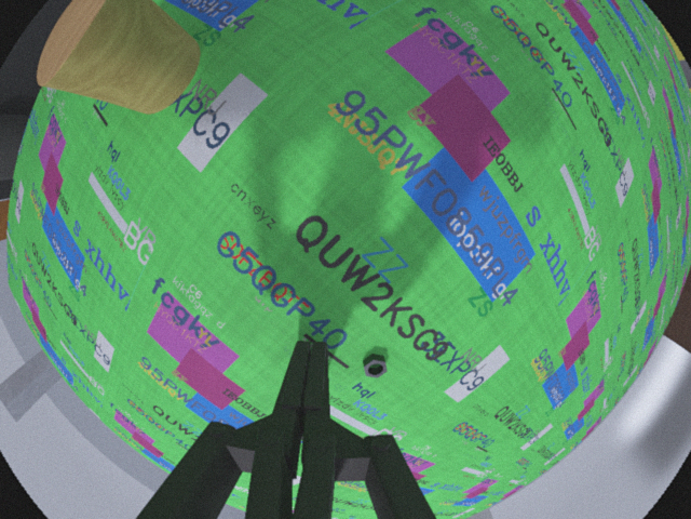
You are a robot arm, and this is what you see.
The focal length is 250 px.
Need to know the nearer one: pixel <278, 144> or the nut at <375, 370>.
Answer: Pixel <278, 144> is closer.
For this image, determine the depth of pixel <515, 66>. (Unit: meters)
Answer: That's 0.068 metres.
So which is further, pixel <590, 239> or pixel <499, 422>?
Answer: My answer is pixel <499, 422>.
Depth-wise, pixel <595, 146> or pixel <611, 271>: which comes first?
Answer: Pixel <595, 146> is nearer.
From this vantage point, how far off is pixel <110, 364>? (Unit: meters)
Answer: Maybe 0.104 metres.
